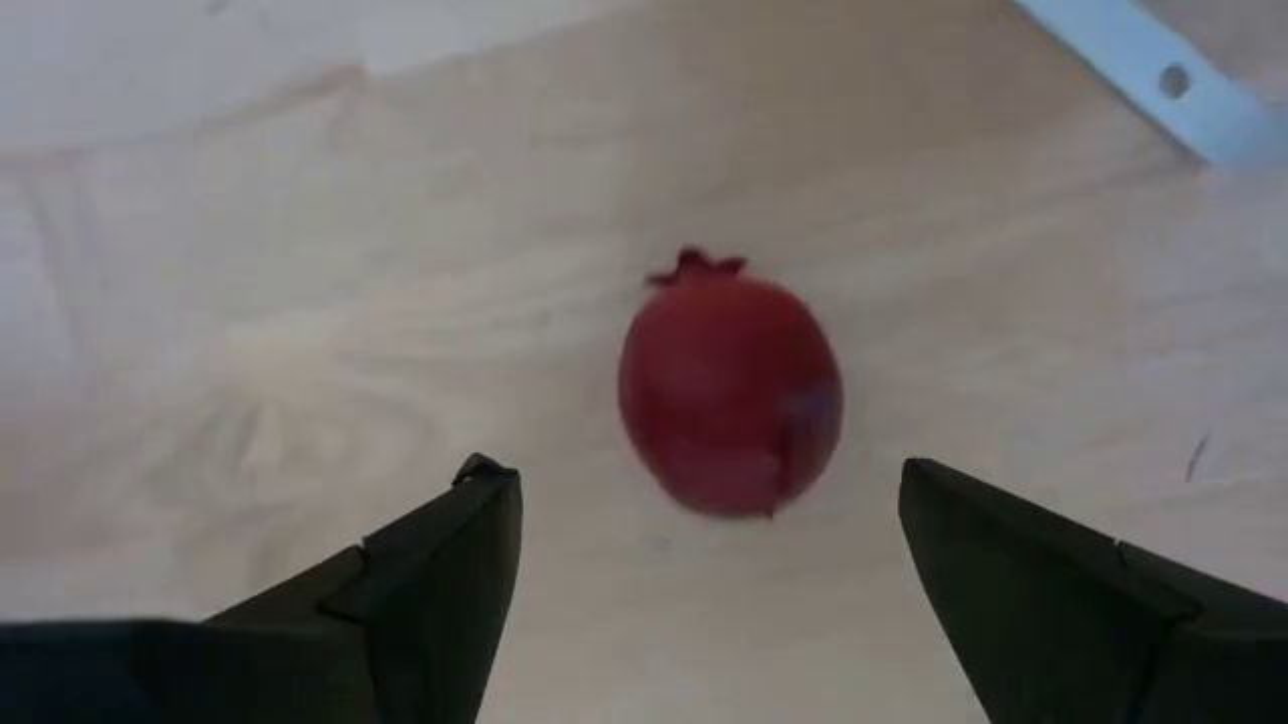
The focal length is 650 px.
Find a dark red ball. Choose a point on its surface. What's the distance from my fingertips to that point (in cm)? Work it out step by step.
Where the fingertips would meet: at (709, 482), depth ≈ 11.0 cm
Dark red ball: at (729, 393), depth ≈ 12.0 cm
Forward = object depth − fingertip depth = 12.0 − 11.0 = 1.0 cm
Right of the fingertips ≈ 0.5 cm
Down from the fingertips ≈ -1.4 cm
Straight-line distance = √(forward² + right² + down²) = √(1.0² + 0.5² + (-1.4)²) = 1.8 cm
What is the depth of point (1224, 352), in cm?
15.3
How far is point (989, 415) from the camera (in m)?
0.159
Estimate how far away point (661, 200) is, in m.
0.158
